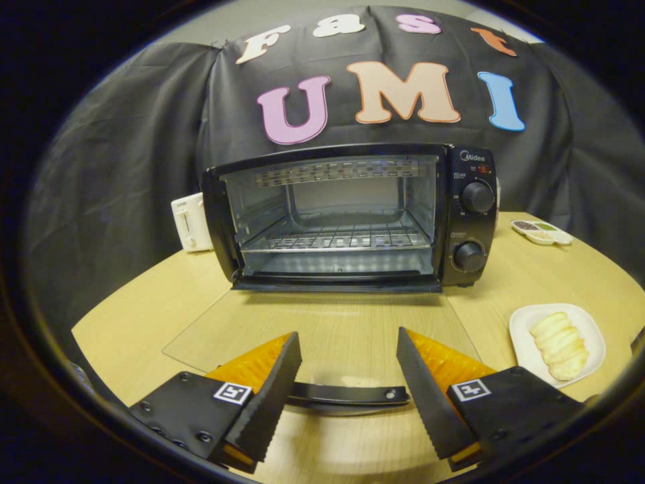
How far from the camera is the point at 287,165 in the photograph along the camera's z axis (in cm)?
23.2

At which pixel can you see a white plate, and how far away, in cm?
[523, 339], 13.1 cm

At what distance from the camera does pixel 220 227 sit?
258 mm

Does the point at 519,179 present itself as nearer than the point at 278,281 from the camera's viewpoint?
No

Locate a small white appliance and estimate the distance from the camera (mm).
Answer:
[189,222], 495 mm

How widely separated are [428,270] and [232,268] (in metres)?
0.259

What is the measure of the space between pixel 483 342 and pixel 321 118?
0.799m

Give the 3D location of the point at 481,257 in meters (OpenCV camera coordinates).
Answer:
(0.178, 0.018, 0.201)

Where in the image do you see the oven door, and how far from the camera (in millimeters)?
(322, 329), 221 millimeters

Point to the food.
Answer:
(559, 344)

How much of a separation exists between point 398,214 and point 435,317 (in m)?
0.277

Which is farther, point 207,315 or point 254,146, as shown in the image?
point 254,146

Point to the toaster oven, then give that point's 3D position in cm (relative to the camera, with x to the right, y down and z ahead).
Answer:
(349,218), at (5.4, -5.6, 45.3)

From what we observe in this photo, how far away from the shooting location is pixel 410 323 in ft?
0.697

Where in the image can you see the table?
[127, 316]

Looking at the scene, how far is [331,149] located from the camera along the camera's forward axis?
0.210 metres

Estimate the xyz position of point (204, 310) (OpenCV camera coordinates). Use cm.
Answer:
(-17.7, 11.0, 27.5)

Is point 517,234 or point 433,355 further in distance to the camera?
point 517,234

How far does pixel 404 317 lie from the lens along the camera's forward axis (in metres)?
0.222

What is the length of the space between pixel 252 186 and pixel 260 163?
0.303 feet

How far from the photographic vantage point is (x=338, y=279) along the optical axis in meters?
0.265

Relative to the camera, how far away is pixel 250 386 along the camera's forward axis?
0.074 meters

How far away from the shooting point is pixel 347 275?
0.265 m
